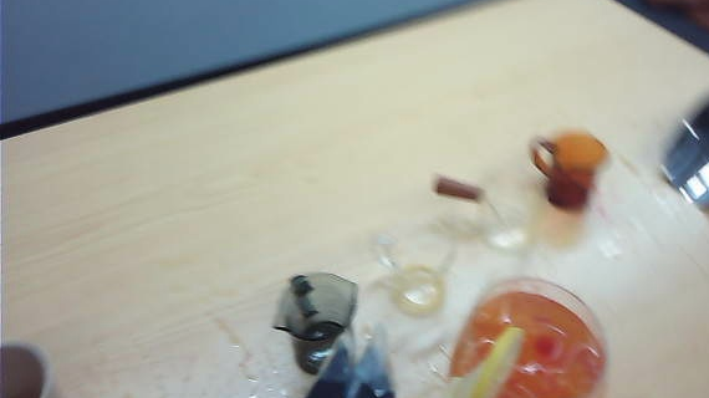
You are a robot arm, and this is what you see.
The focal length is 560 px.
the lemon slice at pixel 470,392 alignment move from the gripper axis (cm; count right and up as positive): (3.6, -13.9)
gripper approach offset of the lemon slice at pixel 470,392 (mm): 103
